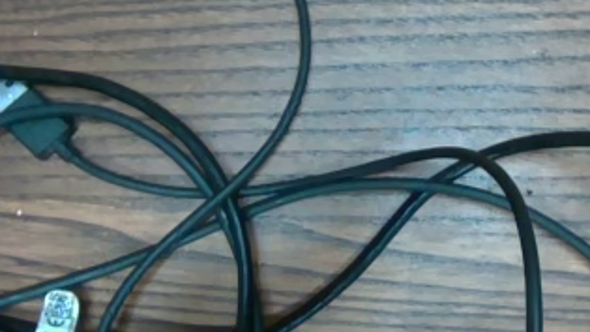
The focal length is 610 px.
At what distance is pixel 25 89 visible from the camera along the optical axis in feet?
0.698

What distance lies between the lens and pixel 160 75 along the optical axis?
21.3 centimetres

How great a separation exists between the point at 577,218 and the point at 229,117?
0.402 feet

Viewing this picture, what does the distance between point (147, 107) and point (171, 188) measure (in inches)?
1.06

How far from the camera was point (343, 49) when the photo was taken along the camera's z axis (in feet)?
0.682

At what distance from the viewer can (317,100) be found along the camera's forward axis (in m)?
0.207

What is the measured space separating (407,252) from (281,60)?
7.6 centimetres

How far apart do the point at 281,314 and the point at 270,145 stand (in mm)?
56

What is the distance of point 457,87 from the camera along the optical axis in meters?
0.203

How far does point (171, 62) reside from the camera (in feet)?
0.698

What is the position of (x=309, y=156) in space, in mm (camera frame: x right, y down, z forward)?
(6, -3, 206)

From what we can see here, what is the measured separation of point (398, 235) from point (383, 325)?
3.0 centimetres

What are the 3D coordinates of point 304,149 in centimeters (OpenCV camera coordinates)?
(0.4, -0.5, 20.6)

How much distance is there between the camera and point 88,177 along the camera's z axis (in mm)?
212

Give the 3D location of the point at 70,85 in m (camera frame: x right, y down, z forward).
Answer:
(-0.072, -0.026, 0.214)

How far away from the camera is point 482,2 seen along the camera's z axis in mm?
205

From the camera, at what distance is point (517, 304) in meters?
0.195

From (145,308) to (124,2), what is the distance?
101 mm
